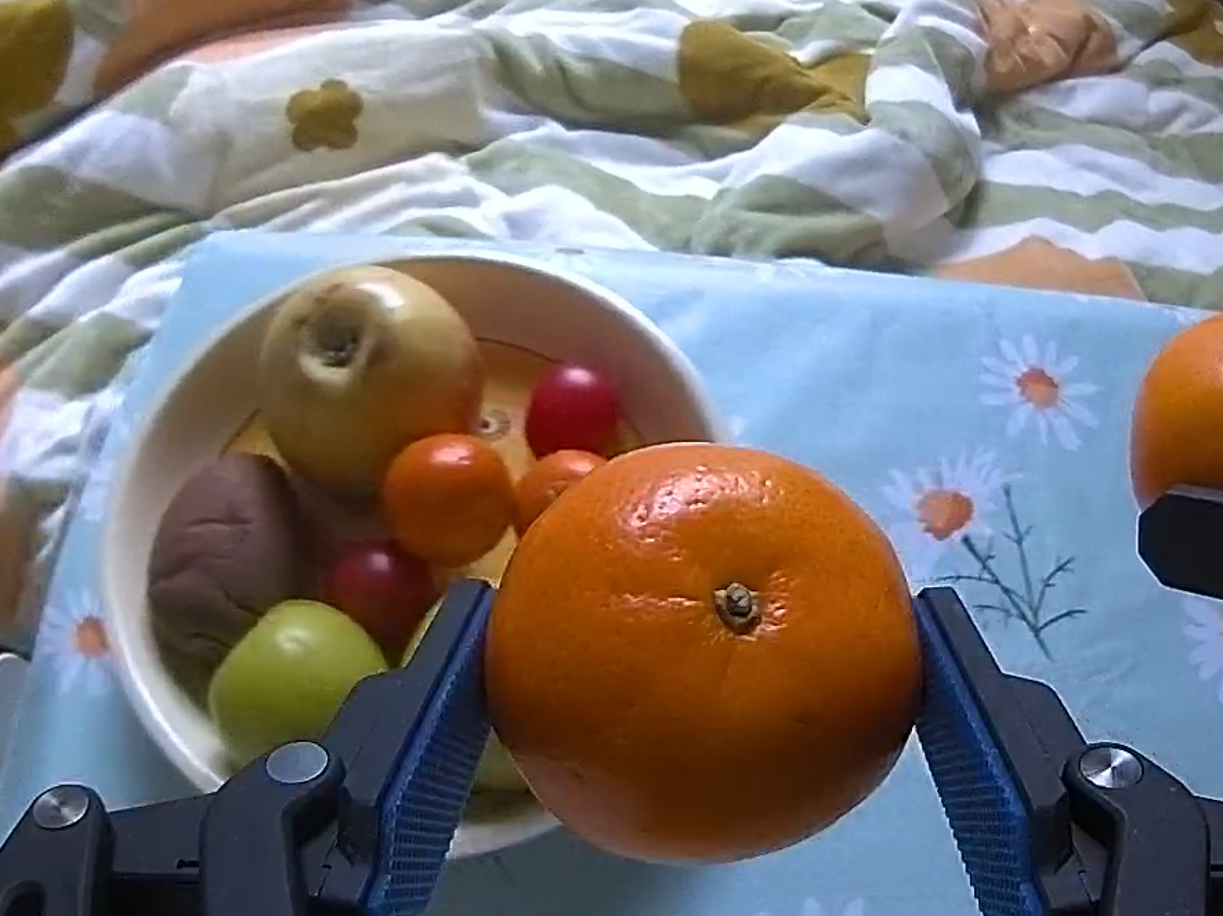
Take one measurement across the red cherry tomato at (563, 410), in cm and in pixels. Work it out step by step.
Physical span ≈ 3.0 cm
Edge pixels: (525, 410), (619, 410)
Span in pixels = 619 - 525 = 94 px
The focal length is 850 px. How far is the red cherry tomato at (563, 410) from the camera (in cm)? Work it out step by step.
Distance from the camera = focal length · physical span / span in pixels = 850 · 3.0 / 94 = 27.1 cm
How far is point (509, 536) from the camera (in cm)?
25.0
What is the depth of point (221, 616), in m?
0.203
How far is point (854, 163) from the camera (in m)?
0.565
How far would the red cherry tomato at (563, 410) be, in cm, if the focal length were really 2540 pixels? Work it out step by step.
Distance from the camera = focal length · physical span / span in pixels = 2540 · 3.0 / 94 = 81.1 cm
